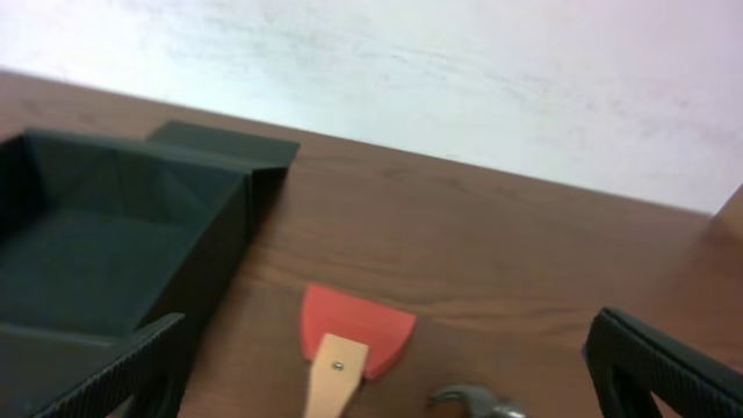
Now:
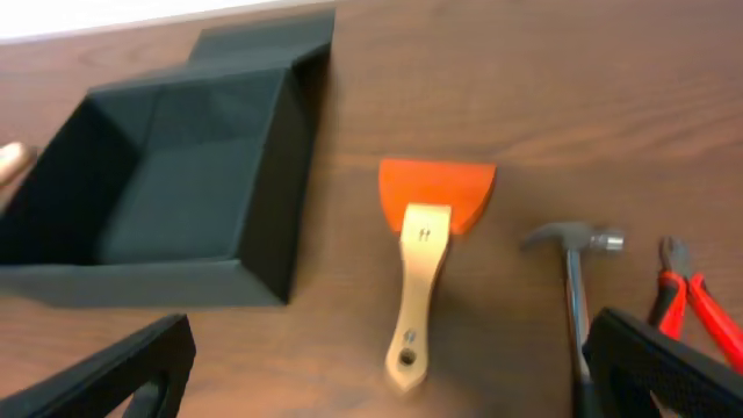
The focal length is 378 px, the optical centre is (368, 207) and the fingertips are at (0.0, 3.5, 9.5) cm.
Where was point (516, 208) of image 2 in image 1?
[429, 362]
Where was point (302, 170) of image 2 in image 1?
[227, 272]
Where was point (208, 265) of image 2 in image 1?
[91, 344]
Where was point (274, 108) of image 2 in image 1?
[225, 204]
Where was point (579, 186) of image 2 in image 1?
[488, 354]
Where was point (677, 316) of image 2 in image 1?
out of view
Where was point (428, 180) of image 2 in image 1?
[351, 315]
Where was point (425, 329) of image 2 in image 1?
out of view
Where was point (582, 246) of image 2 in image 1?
[486, 414]
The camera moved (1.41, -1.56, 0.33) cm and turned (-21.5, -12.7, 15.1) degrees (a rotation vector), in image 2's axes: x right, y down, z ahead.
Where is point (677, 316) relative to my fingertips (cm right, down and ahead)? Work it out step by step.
In image 1: out of view, so can't triangulate
Depth ≈ 22.0 cm
Right of the camera ≈ 18.3 cm
Down from the camera ≈ 6.4 cm
Offset = (right, down, depth) − fingertips = (18.3, 6.4, 22.0) − (0.0, 3.5, 9.5) = (18.3, 2.9, 12.5) cm
Between the fingers? no
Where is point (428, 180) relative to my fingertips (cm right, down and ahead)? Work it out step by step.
In image 1: (351, 315)
Lens distortion: small
Without the rotation = (351, 315) rotated by (21.5, 12.7, -15.1) degrees = (445, 161)
Shift in y = 161 − 180 = -19 px
Pixels from centre = 161 − 207 = -46 px
Depth = (focal length × move down − pixels from centre × move ahead) / shift = (378 × (-1.56) − (-46) × 0.33) / (-19) = (-589.68 − (-15.18)) / (-19) = -574.5 / (-19) = 30.2 cm
Right of the camera = (x − centre x) × depth / focal length = (428 − 368) × 30.2 / 378 = 4.8 cm
Down from the camera = (y − centre y) × depth / focal length = (180 − 207) × 30.2 / 378 = -2.2 cm
Offset = (right, down, depth) − fingertips = (4.8, -2.2, 30.2) − (0.0, 3.5, 9.5) = (4.8, -5.7, 20.7) cm
Between the fingers? no
